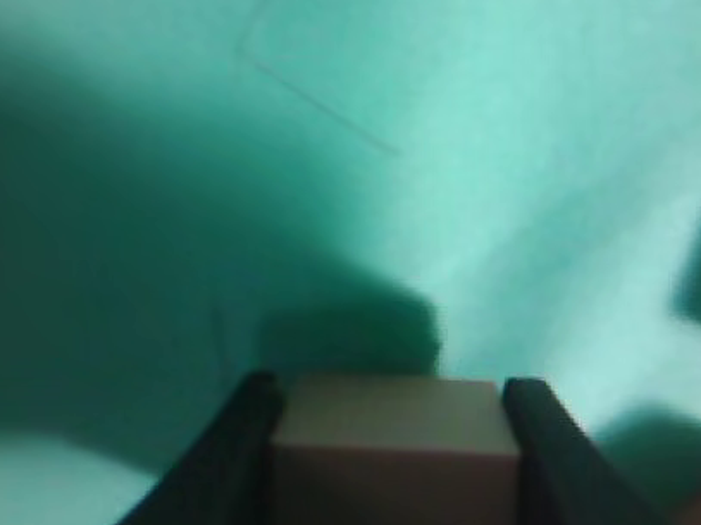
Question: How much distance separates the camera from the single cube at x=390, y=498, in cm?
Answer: 9.9cm

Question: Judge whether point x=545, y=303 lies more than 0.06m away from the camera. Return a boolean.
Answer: true

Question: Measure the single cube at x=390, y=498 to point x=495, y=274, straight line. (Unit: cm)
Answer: 4.4cm

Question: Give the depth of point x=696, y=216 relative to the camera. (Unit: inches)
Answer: 5.1in

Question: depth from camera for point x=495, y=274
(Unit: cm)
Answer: 13.1cm

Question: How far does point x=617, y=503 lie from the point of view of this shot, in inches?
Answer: 3.4in

